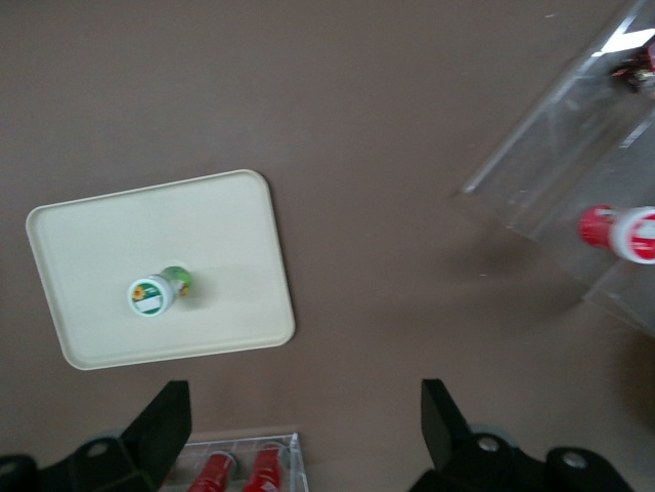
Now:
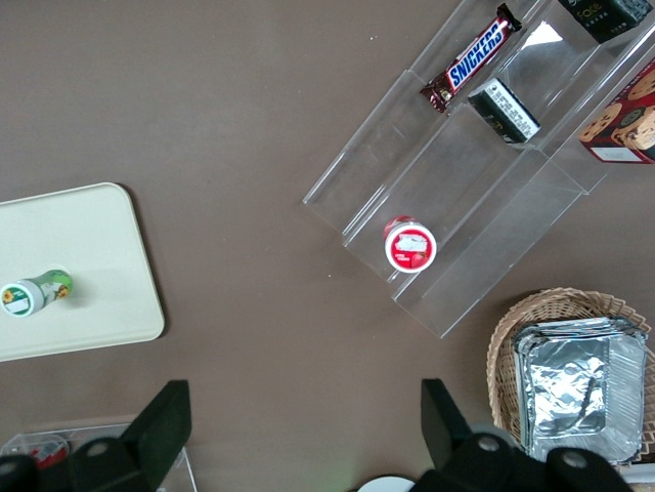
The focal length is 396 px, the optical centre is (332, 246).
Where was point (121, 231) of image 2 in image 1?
[252, 224]
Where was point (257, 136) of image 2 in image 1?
[414, 121]
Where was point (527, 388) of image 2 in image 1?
out of view
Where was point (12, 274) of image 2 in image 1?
[126, 270]
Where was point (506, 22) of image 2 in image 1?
out of view
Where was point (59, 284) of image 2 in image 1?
[182, 282]
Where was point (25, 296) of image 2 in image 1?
[157, 293]
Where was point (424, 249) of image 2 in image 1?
out of view
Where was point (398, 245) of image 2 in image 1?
[638, 232]
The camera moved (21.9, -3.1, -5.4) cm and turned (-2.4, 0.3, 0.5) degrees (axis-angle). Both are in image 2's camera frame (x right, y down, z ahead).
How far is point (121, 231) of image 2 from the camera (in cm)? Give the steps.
In image 1: (252, 224)
Lens distortion: small
Corrected for the turn = (252, 224) rotated by (2.4, -0.3, -0.5) degrees = (249, 208)
Parallax in x = 249 − 121 = 128 px
Pixels from centre = 249 − 332 = -83 px
Depth = (focal length × move right − pixels from centre × move ahead) / parallax = (396 × 21.9 − (-83) × (-5.4)) / 128 = (8672.4 − 448.2) / 128 = 8224.2 / 128 = 64.3 cm
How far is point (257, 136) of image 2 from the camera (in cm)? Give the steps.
In image 1: (414, 121)
Lens distortion: small
Corrected for the turn = (414, 121) rotated by (2.4, -0.3, -0.5) degrees = (412, 102)
Parallax in x = 412 − 257 = 155 px
Pixels from centre = 412 − 332 = 80 px
Depth = (focal length × move right − pixels from centre × move ahead) / parallax = (396 × 21.9 − 80 × (-5.4)) / 155 = (8672.4 − (-432)) / 155 = 9104.4 / 155 = 58.7 cm
